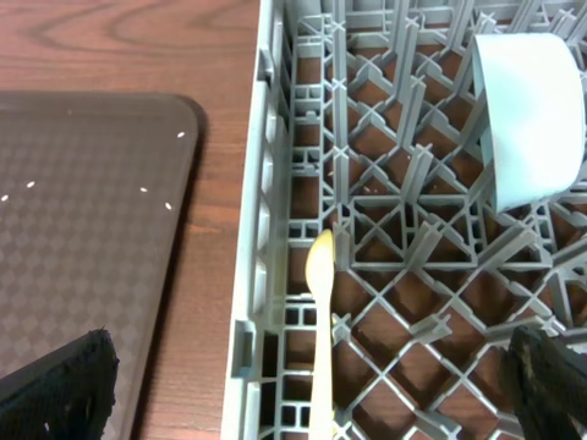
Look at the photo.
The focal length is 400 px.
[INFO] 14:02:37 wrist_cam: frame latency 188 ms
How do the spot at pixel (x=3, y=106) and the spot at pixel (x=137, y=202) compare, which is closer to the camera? the spot at pixel (x=137, y=202)
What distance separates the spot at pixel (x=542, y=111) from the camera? 0.211 m
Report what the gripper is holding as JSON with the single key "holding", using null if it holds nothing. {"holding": null}
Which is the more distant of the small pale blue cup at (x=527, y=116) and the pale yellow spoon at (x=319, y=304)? the pale yellow spoon
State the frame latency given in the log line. 188 ms
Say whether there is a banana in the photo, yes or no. No, there isn't.
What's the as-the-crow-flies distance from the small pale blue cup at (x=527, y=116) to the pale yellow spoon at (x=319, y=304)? 0.173 m
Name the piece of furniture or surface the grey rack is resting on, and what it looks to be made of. a brown wooden surface
